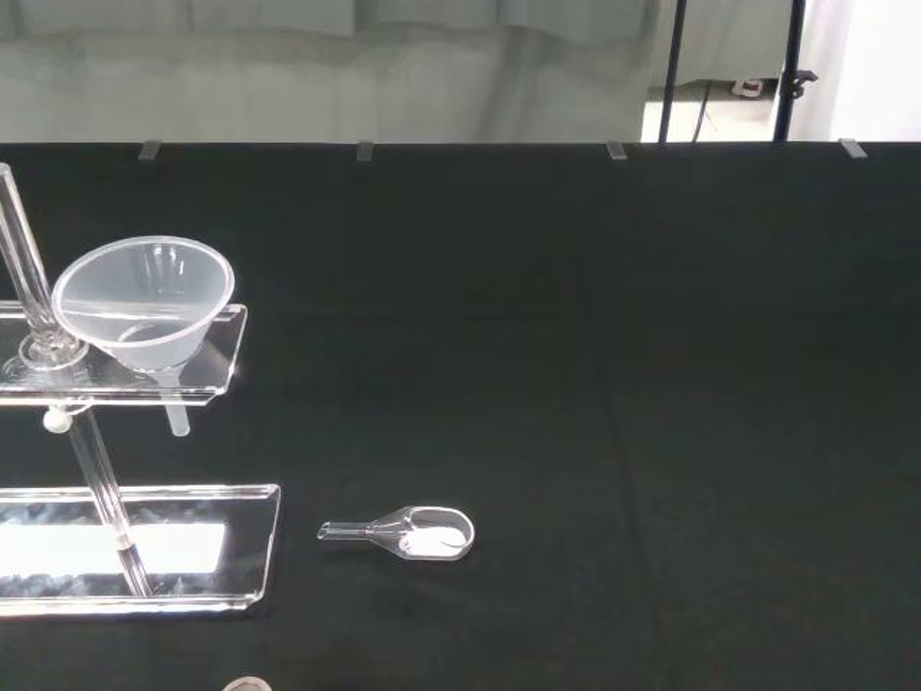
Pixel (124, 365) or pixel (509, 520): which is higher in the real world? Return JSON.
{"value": "pixel (124, 365)"}
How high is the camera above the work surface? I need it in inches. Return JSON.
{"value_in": 19.6}
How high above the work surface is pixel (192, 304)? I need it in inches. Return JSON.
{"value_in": 7.6}
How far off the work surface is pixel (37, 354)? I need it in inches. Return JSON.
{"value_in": 7.1}
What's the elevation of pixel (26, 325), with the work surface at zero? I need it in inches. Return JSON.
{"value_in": 7.3}
